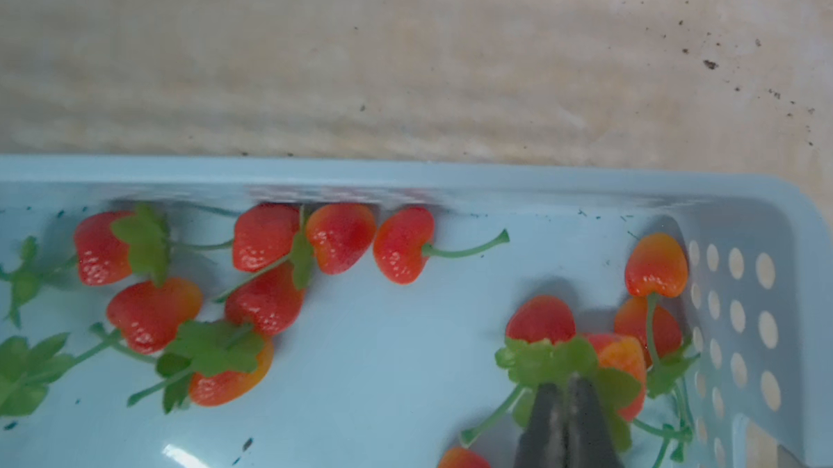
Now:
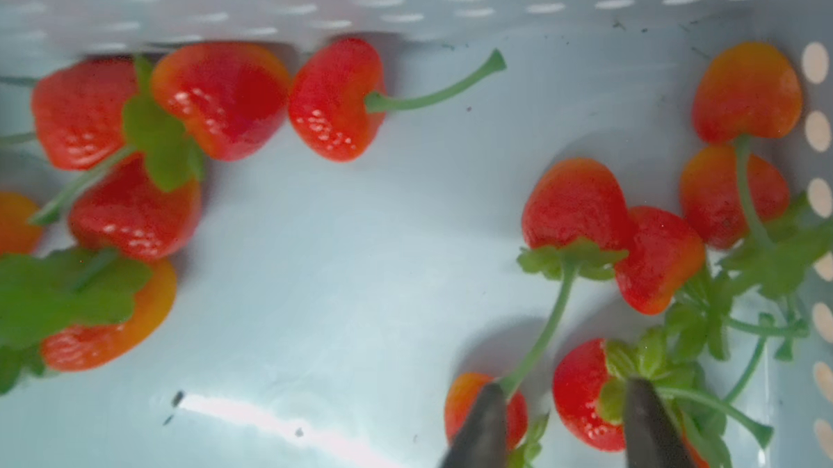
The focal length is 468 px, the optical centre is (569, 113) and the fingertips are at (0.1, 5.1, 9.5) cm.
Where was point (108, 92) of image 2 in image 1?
[277, 226]
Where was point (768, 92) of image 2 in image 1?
[669, 267]
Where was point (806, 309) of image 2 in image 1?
[692, 420]
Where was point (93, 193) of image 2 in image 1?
[249, 286]
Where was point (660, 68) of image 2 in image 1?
[606, 242]
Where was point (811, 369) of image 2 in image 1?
out of view
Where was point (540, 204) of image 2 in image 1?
[518, 324]
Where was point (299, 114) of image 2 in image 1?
[383, 253]
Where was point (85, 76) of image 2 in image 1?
[266, 215]
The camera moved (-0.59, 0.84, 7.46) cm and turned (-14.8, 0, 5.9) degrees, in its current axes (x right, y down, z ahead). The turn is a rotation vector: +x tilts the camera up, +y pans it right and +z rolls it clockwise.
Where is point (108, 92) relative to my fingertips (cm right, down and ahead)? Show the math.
Same point in image 1: (277, 226)
Lens distortion: small
Corrected for the turn = (277, 226) rotated by (14.8, 0, -5.9) degrees = (294, 131)
Shift in x = 294 - 108 = 186 px
Pixels from centre = 294 - 569 = -275 px
Depth = (focal length · move right - pixels from centre · move ahead) / shift = (468 · (-0.59) - (-275) · 7.46) / 186 = (-276.12 - (-2051.5)) / 186 = 1775.38 / 186 = 9.5 cm
Right of the camera = (x - centre x) · depth / focal length = (108 - 569) · 9.5 / 468 = -9.4 cm
Down from the camera = (y - centre y) · depth / focal length = (92 - 113) · 9.5 / 468 = -0.4 cm
Offset = (right, down, depth) - fingertips = (-9.4, -0.4, 9.5) - (0.1, 5.1, 9.5) = (-9.5, -5.5, 0.0) cm
Between the fingers? no
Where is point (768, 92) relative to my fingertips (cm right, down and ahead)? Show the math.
Same point in image 1: (669, 267)
Lens distortion: small
Corrected for the turn = (669, 267) rotated by (14.8, 0, -5.9) degrees = (673, 131)
Shift in x = 673 - 768 = -95 px
Pixels from centre = 673 - 569 = 104 px
Depth = (focal length · move right - pixels from centre · move ahead) / shift = (468 · (-0.59) - 104 · 7.46) / (-95) = (-276.12 - 775.84) / (-95) = -1051.96 / (-95) = 11.1 cm
Right of the camera = (x - centre x) · depth / focal length = (768 - 569) · 11.1 / 468 = 4.7 cm
Down from the camera = (y - centre y) · depth / focal length = (92 - 113) · 11.1 / 468 = -0.5 cm
Offset = (right, down, depth) - fingertips = (4.7, -0.5, 11.1) - (0.1, 5.1, 9.5) = (4.6, -5.6, 1.6) cm
Between the fingers? no
